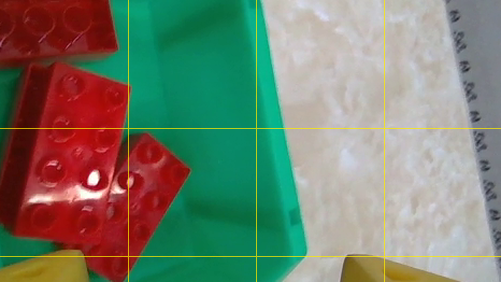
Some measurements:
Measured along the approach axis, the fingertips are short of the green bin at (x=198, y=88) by 119 millimeters.
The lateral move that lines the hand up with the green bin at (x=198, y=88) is 8 millimeters left.
